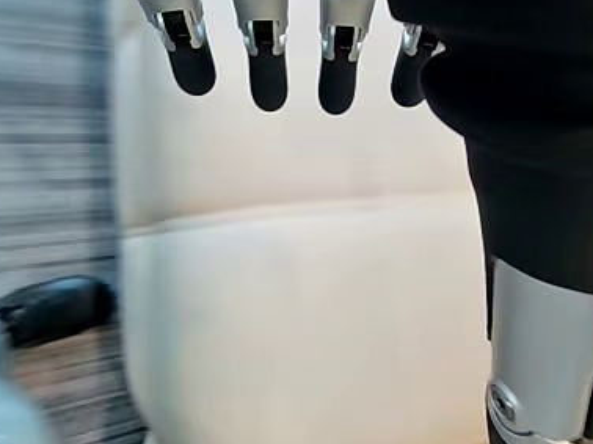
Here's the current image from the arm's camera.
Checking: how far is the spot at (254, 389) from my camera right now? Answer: 29.5 cm.
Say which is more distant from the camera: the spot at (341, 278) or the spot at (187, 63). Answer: The spot at (341, 278).
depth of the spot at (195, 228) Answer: 30.4 cm.
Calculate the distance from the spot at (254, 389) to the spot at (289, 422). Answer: 2.8 cm.
